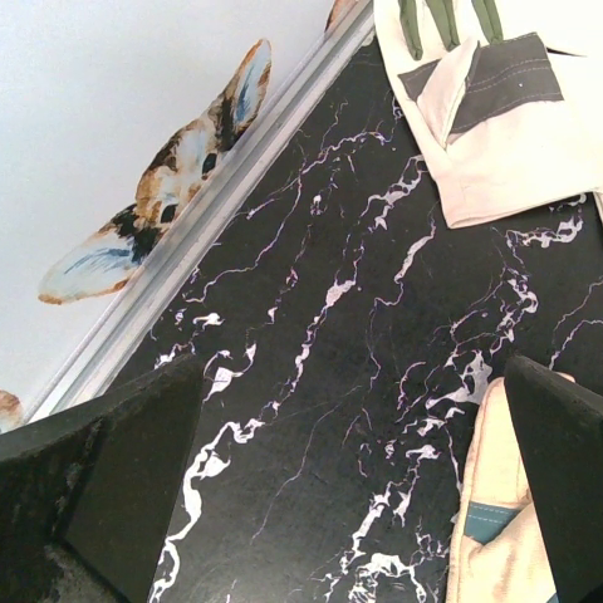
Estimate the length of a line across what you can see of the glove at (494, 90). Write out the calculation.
Real size ≈ 13.1 cm
Edge pixels: (410, 125), (551, 67)
Size in the image = √((551 - 410)² + (125 - 67)²) = 152 px
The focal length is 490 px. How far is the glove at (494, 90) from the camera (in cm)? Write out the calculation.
Distance from the camera = focal length × real size / size in the image = 490 × 13.1 / 152 = 42.2 cm
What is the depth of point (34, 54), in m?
0.266
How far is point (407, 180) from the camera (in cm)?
41.7
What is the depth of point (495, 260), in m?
0.392
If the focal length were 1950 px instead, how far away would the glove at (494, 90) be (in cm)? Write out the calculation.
Distance from the camera = focal length × real size / size in the image = 1950 × 13.1 / 152 = 168.1 cm
